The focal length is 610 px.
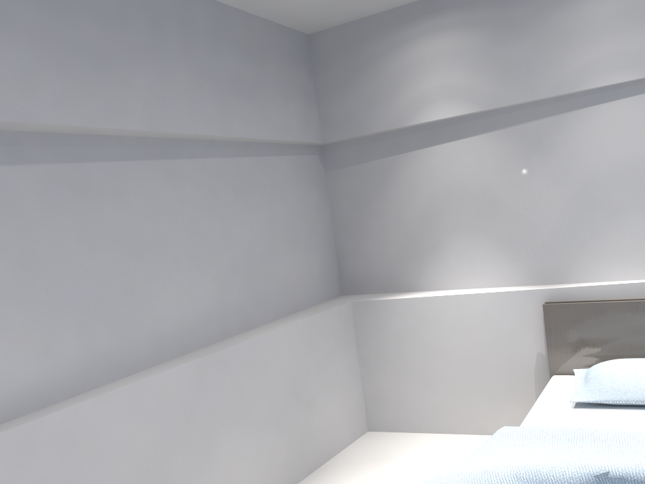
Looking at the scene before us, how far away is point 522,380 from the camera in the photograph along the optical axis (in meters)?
3.70

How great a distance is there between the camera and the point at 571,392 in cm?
315

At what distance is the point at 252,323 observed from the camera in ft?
11.7

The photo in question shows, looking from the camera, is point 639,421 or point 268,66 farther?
point 268,66

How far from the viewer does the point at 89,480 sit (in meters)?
2.41

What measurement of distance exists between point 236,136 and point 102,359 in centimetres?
142

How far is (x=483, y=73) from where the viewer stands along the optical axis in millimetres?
3700

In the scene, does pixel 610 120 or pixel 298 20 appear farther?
pixel 298 20

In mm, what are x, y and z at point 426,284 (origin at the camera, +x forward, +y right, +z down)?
(4119, 701, 288)

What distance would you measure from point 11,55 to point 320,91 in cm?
232

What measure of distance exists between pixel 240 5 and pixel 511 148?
5.95 feet

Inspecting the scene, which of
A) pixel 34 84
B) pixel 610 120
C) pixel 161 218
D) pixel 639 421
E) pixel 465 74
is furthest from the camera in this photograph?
pixel 465 74

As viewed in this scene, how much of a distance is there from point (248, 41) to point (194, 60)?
1.82 feet

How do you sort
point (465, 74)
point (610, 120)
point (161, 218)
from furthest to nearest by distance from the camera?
point (465, 74), point (610, 120), point (161, 218)

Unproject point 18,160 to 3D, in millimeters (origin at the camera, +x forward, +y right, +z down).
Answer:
(2403, -1201, -320)

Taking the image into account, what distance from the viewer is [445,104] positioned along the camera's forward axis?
3830mm

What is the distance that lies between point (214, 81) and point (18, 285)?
1510mm

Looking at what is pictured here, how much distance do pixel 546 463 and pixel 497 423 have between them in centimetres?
175

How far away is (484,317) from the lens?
3.75 metres

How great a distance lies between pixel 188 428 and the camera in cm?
285

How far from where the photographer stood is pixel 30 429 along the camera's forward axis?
223 centimetres

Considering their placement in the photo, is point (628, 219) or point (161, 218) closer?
point (161, 218)

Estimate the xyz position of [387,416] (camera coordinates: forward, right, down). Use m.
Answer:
(4.08, 0.43, 1.17)
